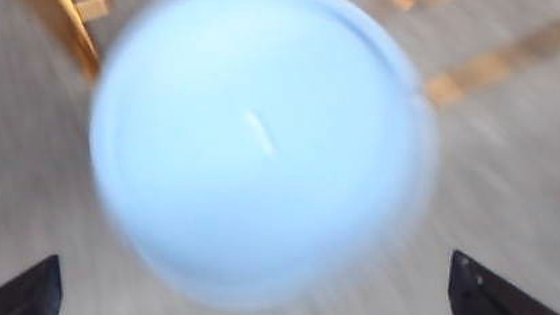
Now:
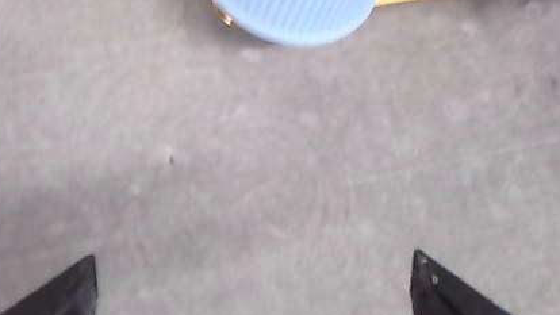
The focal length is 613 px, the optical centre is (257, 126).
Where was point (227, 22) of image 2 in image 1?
hidden
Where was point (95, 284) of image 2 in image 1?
on the gripper
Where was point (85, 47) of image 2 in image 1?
hidden
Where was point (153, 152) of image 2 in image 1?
out of view
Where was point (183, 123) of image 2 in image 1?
out of view
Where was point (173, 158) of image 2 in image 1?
out of view
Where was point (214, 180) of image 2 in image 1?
out of view
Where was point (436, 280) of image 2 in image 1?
on the gripper
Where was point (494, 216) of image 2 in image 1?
out of view
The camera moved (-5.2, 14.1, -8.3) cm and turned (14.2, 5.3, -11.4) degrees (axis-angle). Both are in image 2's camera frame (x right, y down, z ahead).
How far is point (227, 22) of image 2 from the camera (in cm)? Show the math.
Same point in image 1: hidden, so can't triangulate
Depth ≈ 31.2 cm
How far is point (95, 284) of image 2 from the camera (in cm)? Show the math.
Same point in image 1: it moves with the camera, so can't triangulate
Depth ≈ 11.7 cm
